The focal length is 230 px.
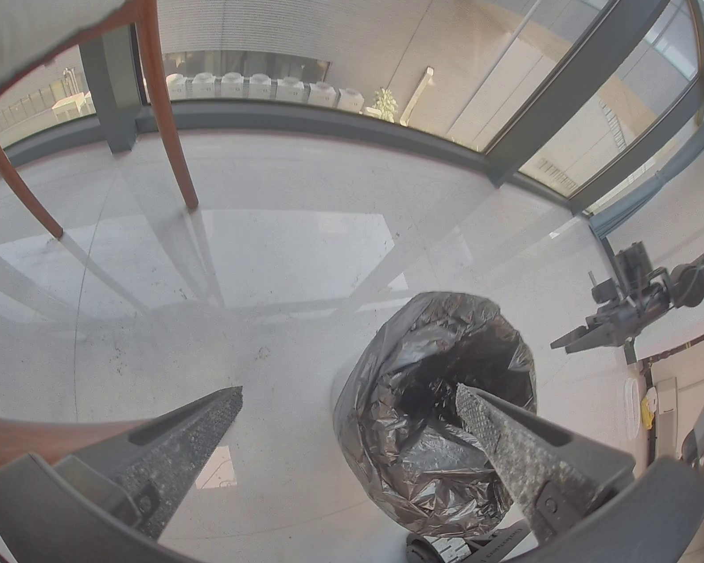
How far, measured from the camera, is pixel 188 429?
5.4 centimetres

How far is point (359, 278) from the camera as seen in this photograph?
0.49 metres

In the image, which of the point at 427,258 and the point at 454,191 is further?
the point at 454,191

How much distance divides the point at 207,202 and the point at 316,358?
41.2 cm

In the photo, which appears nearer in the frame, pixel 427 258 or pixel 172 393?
pixel 172 393

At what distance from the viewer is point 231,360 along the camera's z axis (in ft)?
1.13

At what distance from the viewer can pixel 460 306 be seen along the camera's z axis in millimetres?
220

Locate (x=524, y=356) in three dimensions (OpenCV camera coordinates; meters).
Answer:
(0.218, 0.095, 0.244)

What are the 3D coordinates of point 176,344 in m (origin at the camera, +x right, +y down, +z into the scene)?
(-0.294, 0.107, 0.319)

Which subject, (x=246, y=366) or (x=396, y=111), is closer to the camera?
(x=246, y=366)

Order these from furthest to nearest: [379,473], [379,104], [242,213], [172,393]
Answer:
[379,104]
[242,213]
[172,393]
[379,473]

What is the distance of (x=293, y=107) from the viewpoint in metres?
0.60

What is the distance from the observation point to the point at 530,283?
0.75 metres

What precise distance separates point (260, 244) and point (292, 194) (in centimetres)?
16.6

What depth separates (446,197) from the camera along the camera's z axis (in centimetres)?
75.7

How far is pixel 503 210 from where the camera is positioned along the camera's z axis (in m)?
0.91

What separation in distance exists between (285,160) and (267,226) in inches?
9.31

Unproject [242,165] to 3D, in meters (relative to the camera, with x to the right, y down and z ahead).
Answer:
(-0.279, -0.298, 0.517)

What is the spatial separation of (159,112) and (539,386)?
1.11 m

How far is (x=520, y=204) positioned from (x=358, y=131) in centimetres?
94.2

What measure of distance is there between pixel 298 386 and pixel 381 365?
0.24m

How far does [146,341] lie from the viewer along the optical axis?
0.30 metres

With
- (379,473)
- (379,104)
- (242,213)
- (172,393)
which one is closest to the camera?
(379,473)
